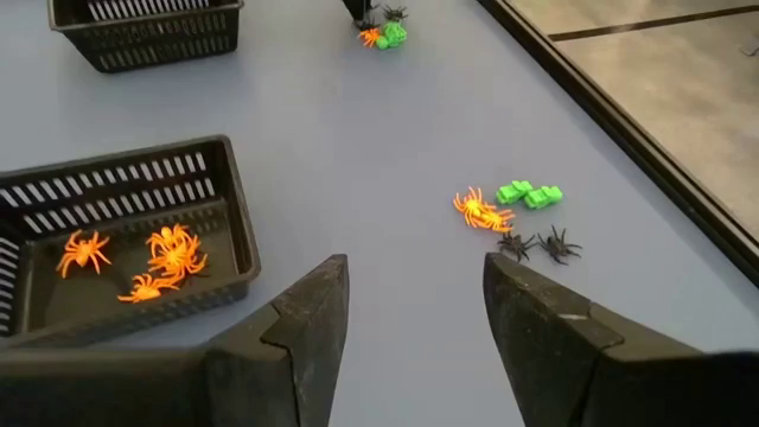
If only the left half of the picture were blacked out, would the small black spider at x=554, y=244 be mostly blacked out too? no
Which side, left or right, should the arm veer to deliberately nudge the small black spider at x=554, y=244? right
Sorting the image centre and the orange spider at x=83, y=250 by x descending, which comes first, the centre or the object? the centre
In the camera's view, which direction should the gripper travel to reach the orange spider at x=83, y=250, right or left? left
